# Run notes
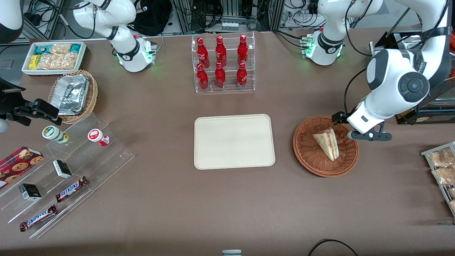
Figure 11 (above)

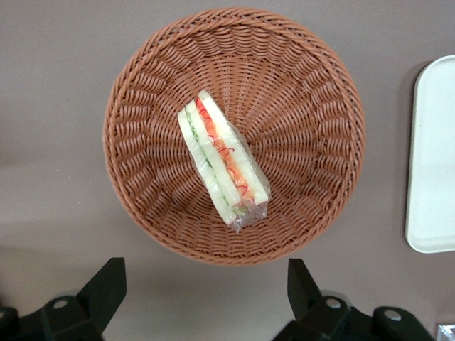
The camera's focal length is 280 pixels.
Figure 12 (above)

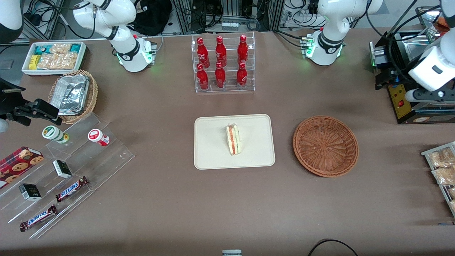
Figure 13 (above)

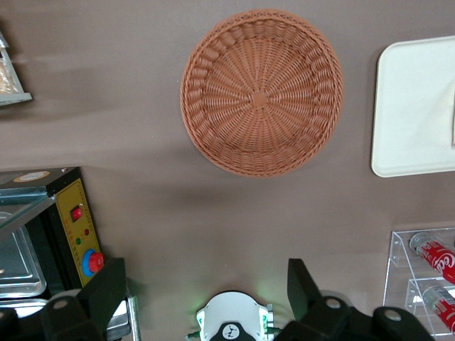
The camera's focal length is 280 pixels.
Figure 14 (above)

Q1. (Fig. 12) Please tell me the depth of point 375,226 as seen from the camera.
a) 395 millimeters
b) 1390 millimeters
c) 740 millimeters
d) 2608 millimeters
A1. a

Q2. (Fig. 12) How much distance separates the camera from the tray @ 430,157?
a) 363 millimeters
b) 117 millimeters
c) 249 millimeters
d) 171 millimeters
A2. a

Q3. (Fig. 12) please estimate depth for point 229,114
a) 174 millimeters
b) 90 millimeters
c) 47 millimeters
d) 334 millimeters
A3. d

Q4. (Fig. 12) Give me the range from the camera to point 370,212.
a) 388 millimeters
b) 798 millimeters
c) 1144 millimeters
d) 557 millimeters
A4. a

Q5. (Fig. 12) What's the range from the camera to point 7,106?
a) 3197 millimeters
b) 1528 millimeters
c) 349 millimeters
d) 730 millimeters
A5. c

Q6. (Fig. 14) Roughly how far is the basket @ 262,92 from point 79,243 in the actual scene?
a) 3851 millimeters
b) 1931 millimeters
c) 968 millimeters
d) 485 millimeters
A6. d

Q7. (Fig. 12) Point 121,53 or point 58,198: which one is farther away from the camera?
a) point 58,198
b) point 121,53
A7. a

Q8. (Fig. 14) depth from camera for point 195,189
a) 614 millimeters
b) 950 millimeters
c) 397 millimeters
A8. a

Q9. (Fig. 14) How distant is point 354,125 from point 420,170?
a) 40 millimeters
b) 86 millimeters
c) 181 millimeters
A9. c

